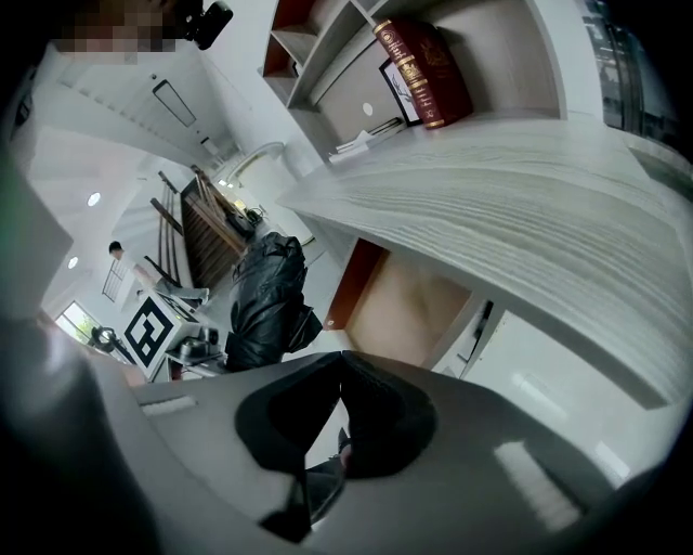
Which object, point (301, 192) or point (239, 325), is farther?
point (301, 192)

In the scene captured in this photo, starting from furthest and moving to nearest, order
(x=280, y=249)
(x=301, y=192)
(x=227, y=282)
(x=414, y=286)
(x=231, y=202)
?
(x=231, y=202)
(x=227, y=282)
(x=301, y=192)
(x=414, y=286)
(x=280, y=249)

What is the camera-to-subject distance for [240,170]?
34.50 inches

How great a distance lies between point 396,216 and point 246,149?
13.056 feet

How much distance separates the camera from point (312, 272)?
1.068 metres

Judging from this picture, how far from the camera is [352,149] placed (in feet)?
1.423

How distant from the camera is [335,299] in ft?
0.941

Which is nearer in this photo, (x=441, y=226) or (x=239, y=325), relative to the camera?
(x=441, y=226)

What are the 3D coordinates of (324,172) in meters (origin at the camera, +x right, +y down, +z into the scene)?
(-0.059, -0.323, 0.470)

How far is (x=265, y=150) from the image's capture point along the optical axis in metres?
0.893

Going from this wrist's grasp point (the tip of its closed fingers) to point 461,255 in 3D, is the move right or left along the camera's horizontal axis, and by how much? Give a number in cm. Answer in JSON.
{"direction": "right", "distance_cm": 5.2}

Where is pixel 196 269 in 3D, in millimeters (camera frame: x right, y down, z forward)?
(-2977, -104, 2677)

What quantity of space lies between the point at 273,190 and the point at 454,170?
121.9 cm

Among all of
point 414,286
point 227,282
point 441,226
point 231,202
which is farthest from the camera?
point 231,202

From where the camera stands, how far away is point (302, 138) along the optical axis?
93.0 centimetres

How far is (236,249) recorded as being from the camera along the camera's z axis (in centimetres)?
238.1

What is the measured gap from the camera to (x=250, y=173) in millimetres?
915

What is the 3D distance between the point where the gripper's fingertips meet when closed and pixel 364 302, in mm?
195

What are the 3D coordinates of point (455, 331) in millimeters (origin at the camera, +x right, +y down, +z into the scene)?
(92, 46, 114)

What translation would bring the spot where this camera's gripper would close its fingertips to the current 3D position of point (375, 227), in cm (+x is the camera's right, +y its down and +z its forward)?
(2.7, -8.3, -0.6)

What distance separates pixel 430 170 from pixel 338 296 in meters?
0.228

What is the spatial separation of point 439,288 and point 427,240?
15.0 centimetres

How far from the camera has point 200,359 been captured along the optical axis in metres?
0.121

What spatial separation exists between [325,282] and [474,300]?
1.043 m

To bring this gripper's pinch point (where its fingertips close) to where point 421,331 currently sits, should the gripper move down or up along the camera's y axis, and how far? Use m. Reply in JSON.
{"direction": "down", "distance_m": 0.022}

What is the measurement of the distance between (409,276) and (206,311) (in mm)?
2767

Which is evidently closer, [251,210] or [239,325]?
[239,325]
